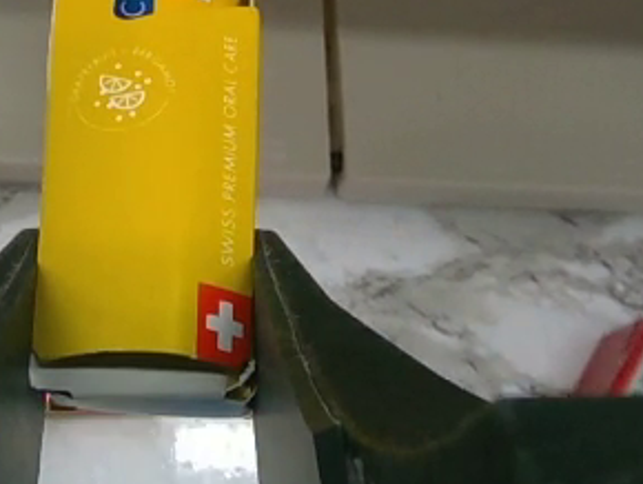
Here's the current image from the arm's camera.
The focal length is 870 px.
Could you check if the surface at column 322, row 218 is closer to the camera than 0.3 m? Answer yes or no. no
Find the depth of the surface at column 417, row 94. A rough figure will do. about 0.46 m
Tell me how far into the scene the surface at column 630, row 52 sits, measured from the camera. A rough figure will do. about 0.50 m
